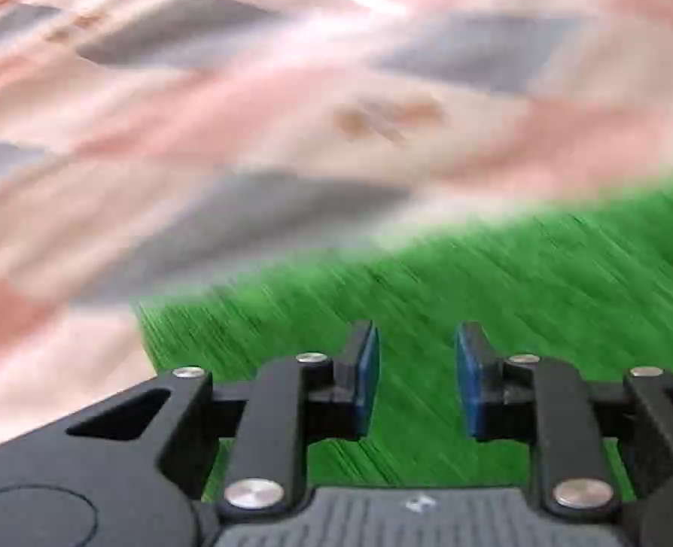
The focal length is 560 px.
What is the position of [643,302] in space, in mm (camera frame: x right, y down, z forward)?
(139, 17, 231)

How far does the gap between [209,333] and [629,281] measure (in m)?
0.191

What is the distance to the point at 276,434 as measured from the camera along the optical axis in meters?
0.080

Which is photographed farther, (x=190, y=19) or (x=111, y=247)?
(x=190, y=19)

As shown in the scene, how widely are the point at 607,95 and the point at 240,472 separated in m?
0.436

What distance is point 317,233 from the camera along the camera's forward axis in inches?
12.37

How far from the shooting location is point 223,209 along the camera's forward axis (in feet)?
1.079

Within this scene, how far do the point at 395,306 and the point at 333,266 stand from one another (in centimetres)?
3.5

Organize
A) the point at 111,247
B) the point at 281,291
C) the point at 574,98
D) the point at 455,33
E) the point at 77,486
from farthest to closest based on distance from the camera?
1. the point at 455,33
2. the point at 574,98
3. the point at 111,247
4. the point at 281,291
5. the point at 77,486

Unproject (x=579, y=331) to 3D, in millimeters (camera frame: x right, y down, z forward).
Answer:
(102, 27, 223)

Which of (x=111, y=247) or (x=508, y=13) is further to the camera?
(x=508, y=13)

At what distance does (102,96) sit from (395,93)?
0.235m

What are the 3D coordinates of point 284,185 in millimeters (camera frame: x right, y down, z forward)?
(-32, -53, 337)

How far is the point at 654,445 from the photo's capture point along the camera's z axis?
0.072 metres

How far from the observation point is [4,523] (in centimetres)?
5.8

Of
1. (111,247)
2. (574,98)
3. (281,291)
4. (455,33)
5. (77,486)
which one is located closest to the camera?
(77,486)

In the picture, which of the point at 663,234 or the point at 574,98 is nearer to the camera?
the point at 663,234

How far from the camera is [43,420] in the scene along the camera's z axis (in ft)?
0.789

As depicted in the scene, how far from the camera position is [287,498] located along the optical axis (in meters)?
0.067

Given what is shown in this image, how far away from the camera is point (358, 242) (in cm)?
30.8

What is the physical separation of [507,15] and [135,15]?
36.1cm

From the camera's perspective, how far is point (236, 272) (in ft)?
0.979

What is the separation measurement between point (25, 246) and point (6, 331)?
0.060m
